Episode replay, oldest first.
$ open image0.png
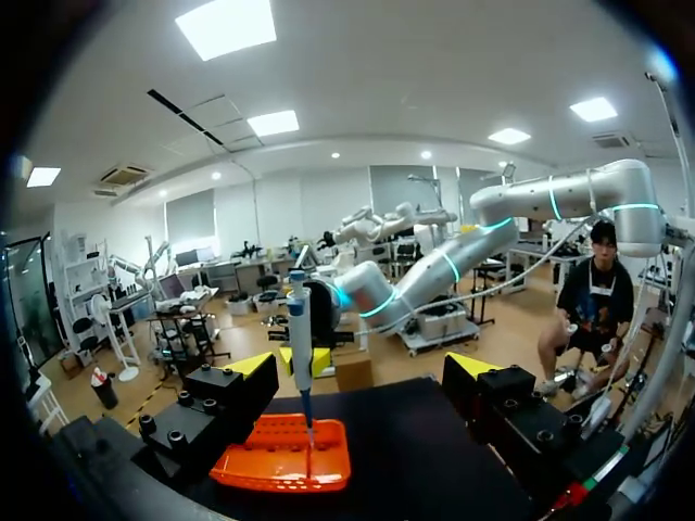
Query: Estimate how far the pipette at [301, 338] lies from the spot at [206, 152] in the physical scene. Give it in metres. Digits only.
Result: 3.82
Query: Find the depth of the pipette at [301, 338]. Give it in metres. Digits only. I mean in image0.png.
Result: 0.24
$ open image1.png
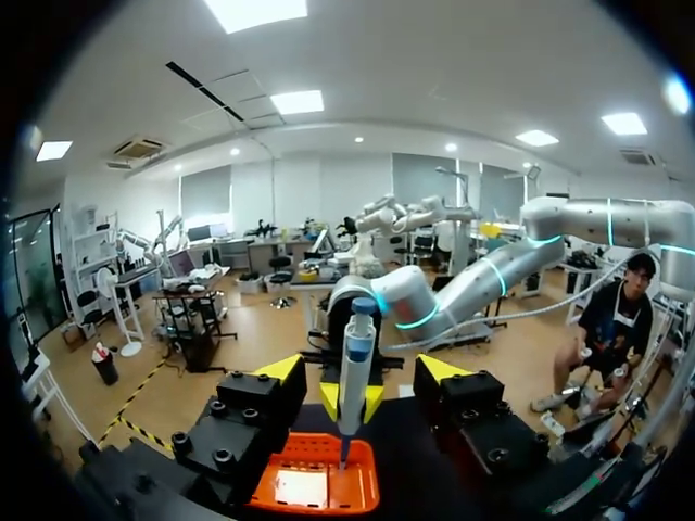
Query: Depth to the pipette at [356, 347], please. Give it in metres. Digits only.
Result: 0.17
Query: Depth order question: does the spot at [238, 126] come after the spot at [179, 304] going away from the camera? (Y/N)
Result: Y
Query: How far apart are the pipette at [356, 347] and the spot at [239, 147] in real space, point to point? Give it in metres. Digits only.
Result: 4.43
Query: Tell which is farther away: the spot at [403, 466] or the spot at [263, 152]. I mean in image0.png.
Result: spot at [263, 152]
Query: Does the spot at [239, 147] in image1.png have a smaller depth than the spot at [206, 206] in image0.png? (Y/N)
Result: Y
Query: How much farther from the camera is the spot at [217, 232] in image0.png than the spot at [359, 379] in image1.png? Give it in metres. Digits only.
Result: 4.53
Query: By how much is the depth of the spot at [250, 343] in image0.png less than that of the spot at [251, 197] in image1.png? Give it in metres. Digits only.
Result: 2.30
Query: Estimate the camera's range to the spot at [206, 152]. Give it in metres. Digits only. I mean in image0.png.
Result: 2.63
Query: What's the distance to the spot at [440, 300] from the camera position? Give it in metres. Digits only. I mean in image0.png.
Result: 2.03
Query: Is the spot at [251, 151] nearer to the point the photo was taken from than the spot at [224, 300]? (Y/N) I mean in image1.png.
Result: N
